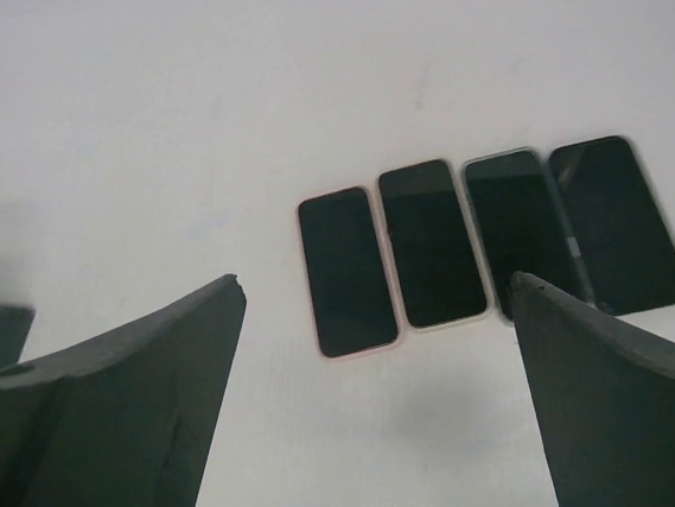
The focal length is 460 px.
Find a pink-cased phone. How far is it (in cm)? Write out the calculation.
Pixel: (345, 271)
Edge pixels: (327, 195), (361, 351)
Apparent span = sqrt((361 - 327)^2 + (351 - 195)^2) = 160 px
Actual span: about 14.4 cm
Distance = focal length * actual span / apparent span = 460 * 14.4 / 160 = 41.4 cm
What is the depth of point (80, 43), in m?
0.562
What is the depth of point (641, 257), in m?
0.366
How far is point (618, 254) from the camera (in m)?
0.368
